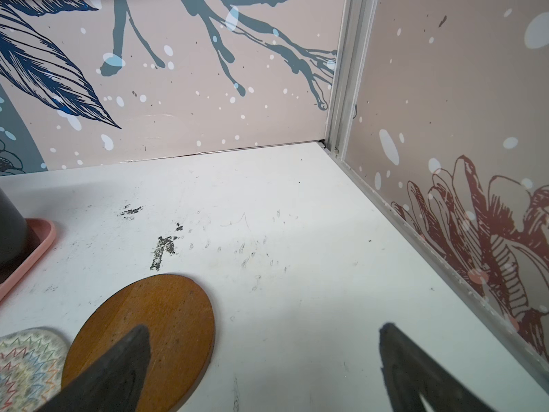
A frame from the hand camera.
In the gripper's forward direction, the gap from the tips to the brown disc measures 8.7 centimeters.
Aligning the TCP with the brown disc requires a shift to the left.
